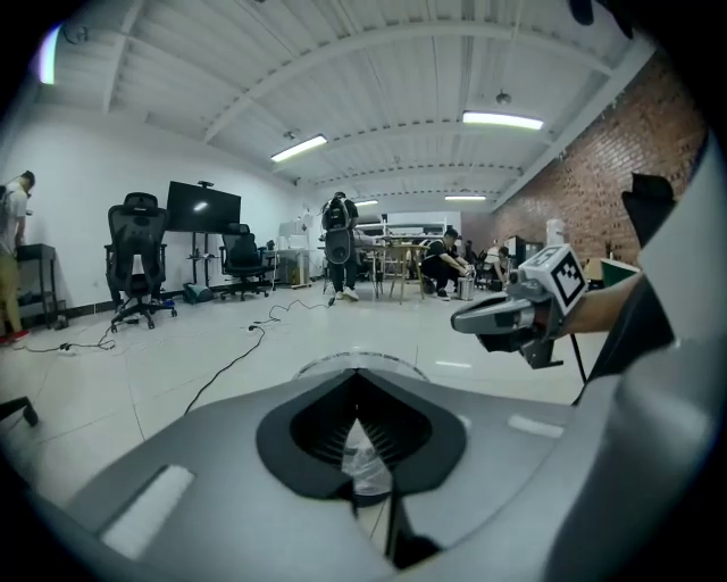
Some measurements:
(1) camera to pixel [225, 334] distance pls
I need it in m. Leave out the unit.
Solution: 0.98
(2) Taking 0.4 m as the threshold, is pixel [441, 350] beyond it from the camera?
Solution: Yes
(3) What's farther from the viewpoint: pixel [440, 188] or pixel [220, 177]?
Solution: pixel [440, 188]
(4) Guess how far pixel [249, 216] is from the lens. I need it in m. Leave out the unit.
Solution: 2.97
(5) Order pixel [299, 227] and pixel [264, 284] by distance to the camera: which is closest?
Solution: pixel [264, 284]
